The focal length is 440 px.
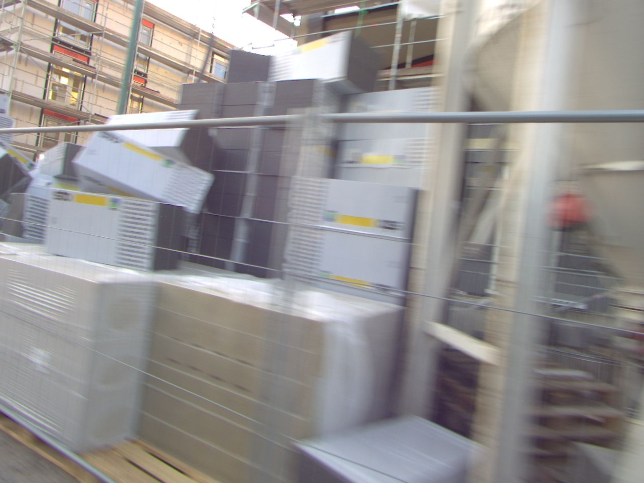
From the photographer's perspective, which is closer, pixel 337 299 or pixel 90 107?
pixel 337 299

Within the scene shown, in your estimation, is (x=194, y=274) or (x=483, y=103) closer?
(x=483, y=103)

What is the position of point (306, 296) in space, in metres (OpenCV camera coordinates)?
(-0.11, 0.39, 3.26)

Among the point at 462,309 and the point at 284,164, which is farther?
the point at 462,309

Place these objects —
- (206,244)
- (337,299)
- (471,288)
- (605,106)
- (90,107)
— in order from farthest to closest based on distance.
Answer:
(90,107), (471,288), (206,244), (337,299), (605,106)

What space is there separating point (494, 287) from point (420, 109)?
7.64 metres

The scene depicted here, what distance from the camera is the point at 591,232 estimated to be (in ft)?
9.26

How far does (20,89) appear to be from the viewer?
19133 millimetres

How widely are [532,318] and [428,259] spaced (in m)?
1.01

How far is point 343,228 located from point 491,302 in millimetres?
4777

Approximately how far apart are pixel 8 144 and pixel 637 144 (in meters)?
8.38

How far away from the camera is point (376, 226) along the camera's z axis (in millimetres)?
3400

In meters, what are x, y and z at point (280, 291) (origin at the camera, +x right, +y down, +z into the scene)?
(-0.31, 0.35, 3.24)

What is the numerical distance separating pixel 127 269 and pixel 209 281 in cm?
63

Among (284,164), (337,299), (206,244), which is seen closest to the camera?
(337,299)

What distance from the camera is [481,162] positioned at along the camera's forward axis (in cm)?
855

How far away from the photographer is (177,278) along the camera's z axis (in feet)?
10.3

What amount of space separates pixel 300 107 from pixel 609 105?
92cm

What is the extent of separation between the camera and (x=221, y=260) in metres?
4.13

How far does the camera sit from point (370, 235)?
11.2ft

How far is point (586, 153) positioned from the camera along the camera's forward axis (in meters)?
2.55

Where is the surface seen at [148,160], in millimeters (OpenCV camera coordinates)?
(-1457, -657, 3661)

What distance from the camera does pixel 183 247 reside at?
11.6 feet
